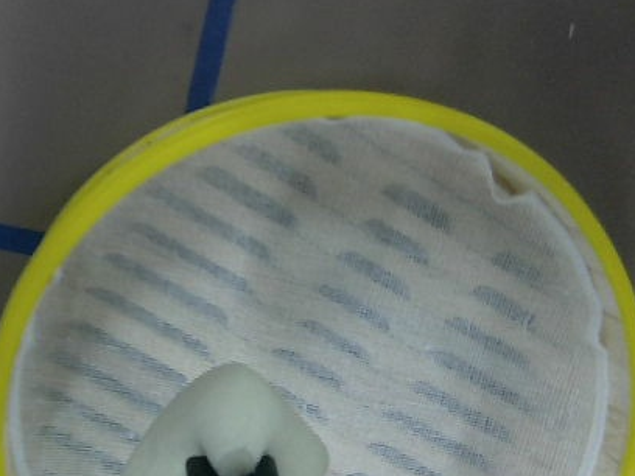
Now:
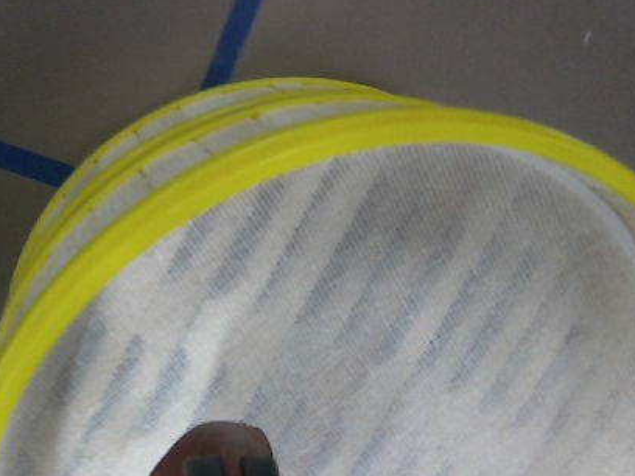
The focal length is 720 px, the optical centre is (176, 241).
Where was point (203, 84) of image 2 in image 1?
hidden
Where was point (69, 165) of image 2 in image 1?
hidden
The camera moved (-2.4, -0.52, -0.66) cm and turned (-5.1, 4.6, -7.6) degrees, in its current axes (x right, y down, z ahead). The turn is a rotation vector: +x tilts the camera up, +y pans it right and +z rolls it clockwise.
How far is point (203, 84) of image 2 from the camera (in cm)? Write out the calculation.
Same point in image 1: hidden, so can't triangulate
Depth ≈ 27.7 cm
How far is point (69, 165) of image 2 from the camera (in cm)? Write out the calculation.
Same point in image 1: hidden, so can't triangulate
Depth ≈ 27.9 cm
